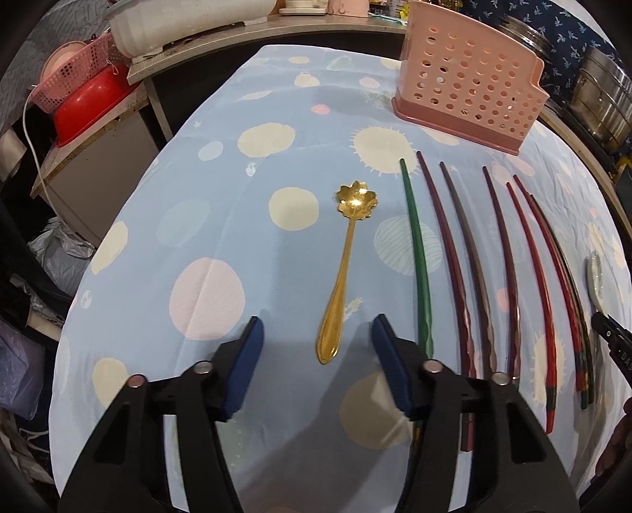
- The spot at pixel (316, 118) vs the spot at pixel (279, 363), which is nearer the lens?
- the spot at pixel (279, 363)
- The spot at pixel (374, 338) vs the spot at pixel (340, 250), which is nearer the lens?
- the spot at pixel (374, 338)
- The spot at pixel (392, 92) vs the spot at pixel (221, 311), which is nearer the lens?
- the spot at pixel (221, 311)
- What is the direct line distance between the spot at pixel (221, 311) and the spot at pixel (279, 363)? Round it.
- about 4 cm
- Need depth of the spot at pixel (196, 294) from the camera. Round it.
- about 13 cm
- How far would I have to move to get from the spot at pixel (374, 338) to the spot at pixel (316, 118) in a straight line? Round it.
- about 21 cm
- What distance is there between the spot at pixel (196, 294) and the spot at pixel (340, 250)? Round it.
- about 9 cm
